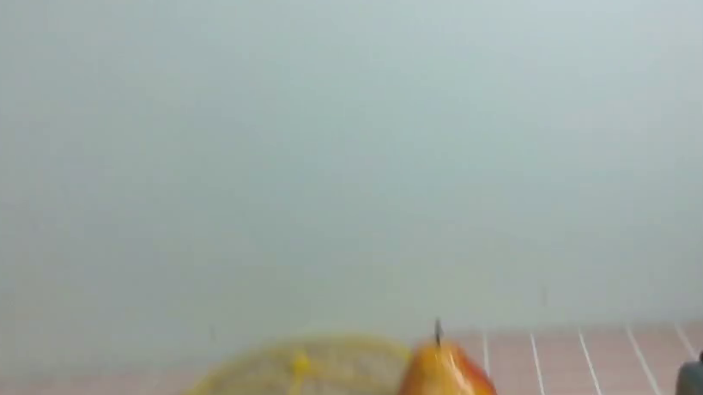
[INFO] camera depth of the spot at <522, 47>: 71.8 centimetres
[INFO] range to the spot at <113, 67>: 76.3 centimetres
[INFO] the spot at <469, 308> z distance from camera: 80.6 centimetres
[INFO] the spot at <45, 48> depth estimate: 76.5 centimetres
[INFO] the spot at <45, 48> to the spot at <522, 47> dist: 44.6 centimetres
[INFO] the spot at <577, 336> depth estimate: 80.5 centimetres
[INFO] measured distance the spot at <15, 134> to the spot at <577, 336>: 60.0 centimetres
